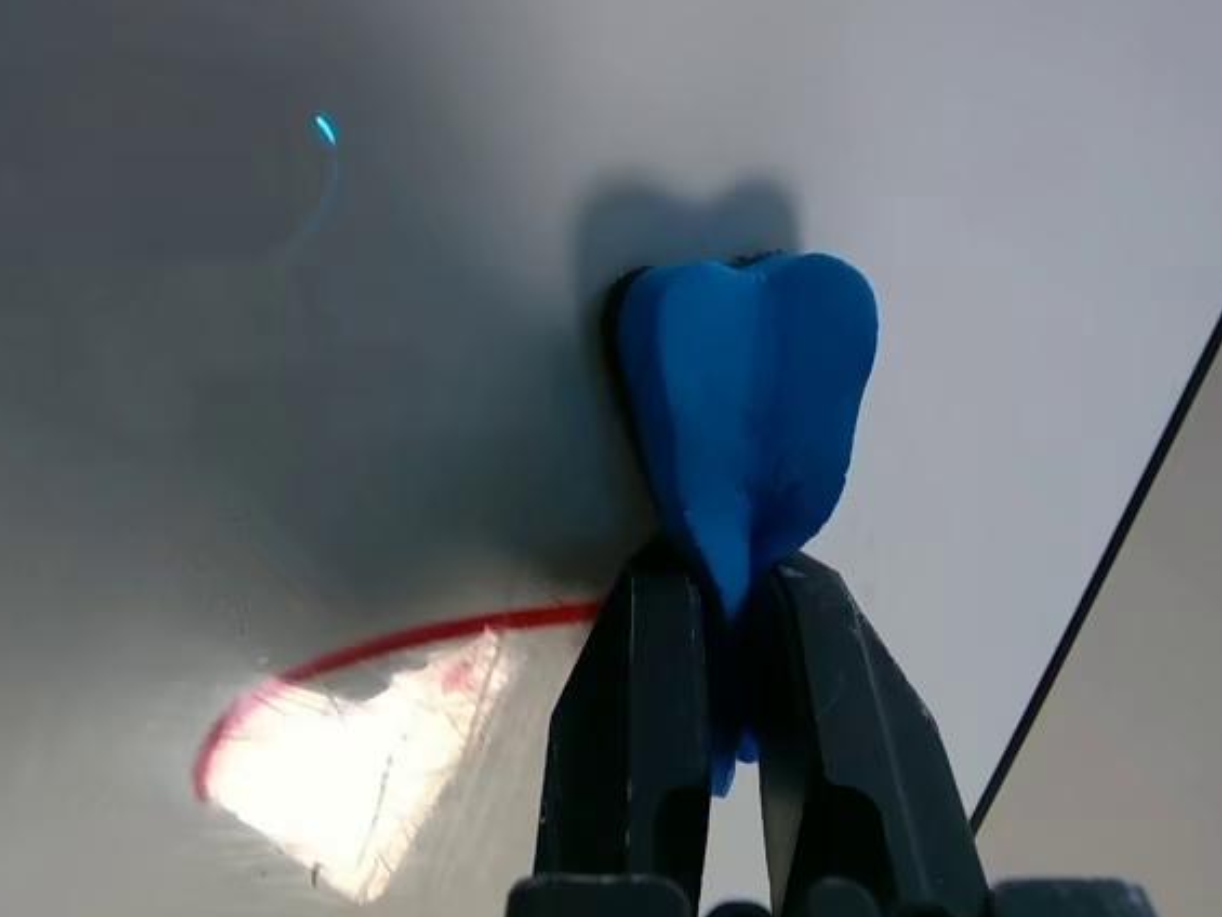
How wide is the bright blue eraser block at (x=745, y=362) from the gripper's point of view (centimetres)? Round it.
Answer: 3 centimetres, roughly.
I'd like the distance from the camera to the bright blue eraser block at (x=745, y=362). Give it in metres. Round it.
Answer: I'd say 0.11 metres.
